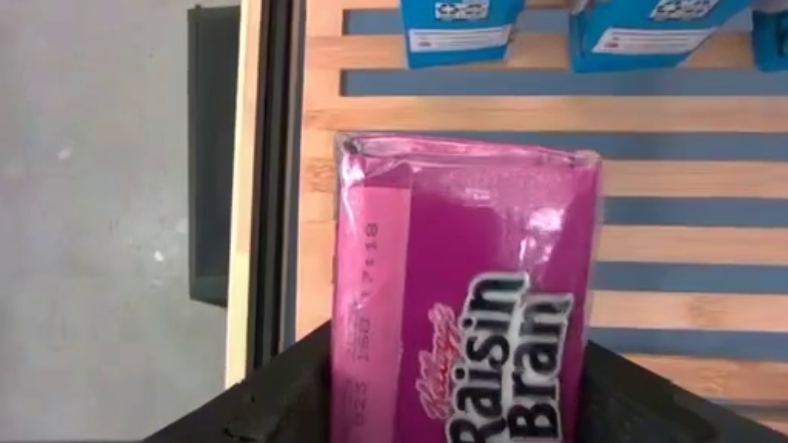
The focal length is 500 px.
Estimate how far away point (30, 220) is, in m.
1.25
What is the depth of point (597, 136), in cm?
20.5
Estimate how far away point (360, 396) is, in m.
0.08
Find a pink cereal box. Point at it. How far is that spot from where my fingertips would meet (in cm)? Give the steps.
Where the fingertips would meet: at (441, 341), depth ≈ 11.0 cm
Pink cereal box: at (460, 305), depth ≈ 7.5 cm
Forward = object depth - fingertip depth = 7.5 - 11.0 = -3.5 cm
Right of the fingertips ≈ 0.0 cm
Down from the fingertips ≈ -1.1 cm
Straight-line distance = √(forward² + right² + down²) = √((-3.5)² + 0.0² + (-1.1)²) = 3.7 cm
